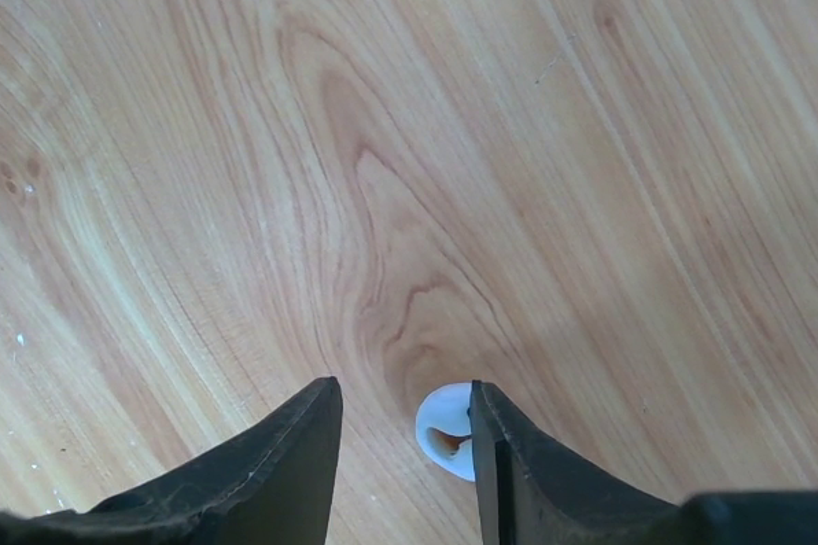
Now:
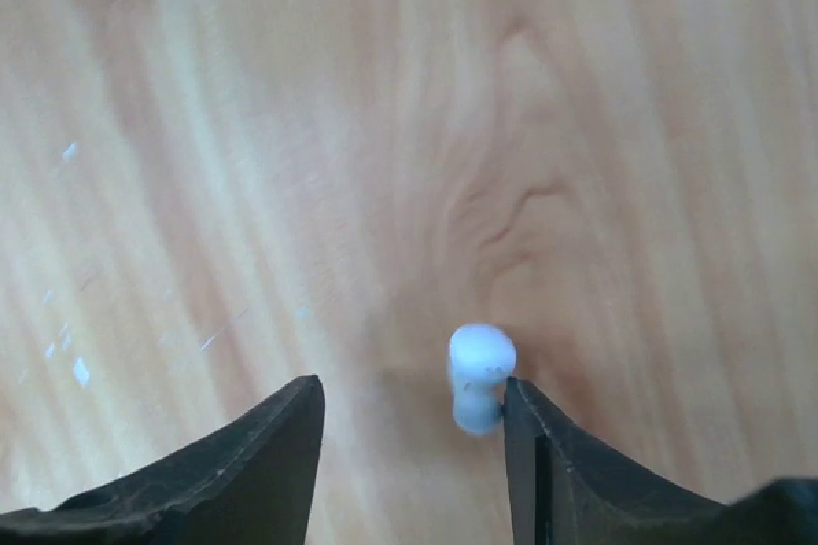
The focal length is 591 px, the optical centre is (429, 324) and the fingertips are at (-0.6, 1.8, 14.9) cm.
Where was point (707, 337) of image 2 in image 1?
[607, 389]
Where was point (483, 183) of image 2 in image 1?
[371, 292]
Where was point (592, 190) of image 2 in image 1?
[467, 277]
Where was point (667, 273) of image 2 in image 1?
[554, 337]
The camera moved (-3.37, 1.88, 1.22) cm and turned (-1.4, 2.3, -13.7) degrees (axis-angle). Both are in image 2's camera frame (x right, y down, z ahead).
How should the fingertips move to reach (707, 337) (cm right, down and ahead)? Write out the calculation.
Same point in image 1: (607, 389)
Lens distortion: small
Without the rotation = (607, 389) rotated by (1.4, -2.3, 13.7) degrees = (563, 411)
Parallax in x = 563 - 707 = -144 px
Pixels from centre = 563 - 429 = 134 px
Depth = (focal length * move right - pixels from centre * move ahead) / parallax = (591 * (-3.37) - 134 * 1.22) / (-144) = (-1991.67 - 163.48) / (-144) = -2155.15 / (-144) = 15.0 cm
Right of the camera = (x - centre x) * depth / focal length = (707 - 429) * 15.0 / 591 = 7.1 cm
Down from the camera = (y - centre y) * depth / focal length = (337 - 324) * 15.0 / 591 = 0.3 cm
Offset = (right, down, depth) - fingertips = (7.1, 0.3, 15.0) - (-0.6, 1.8, 14.9) = (7.7, -1.5, 0.1) cm
Between the fingers? no
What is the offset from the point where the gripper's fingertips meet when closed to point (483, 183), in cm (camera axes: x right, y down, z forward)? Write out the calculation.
Same point in image 1: (371, 292)
Lens distortion: small
Without the rotation = (371, 292) rotated by (1.4, -2.3, 13.7) degrees = (358, 262)
Parallax in x = 358 - 483 = -125 px
Pixels from centre = 358 - 429 = -71 px
Depth = (focal length * move right - pixels from centre * move ahead) / parallax = (591 * (-3.37) - (-71) * 1.22) / (-125) = (-1991.67 - (-86.62)) / (-125) = -1905.05 / (-125) = 15.2 cm
Right of the camera = (x - centre x) * depth / focal length = (483 - 429) * 15.2 / 591 = 1.4 cm
Down from the camera = (y - centre y) * depth / focal length = (183 - 324) * 15.2 / 591 = -3.6 cm
Offset = (right, down, depth) - fingertips = (1.4, -3.6, 15.2) - (-0.6, 1.8, 14.9) = (2.0, -5.4, 0.3) cm
Between the fingers? no
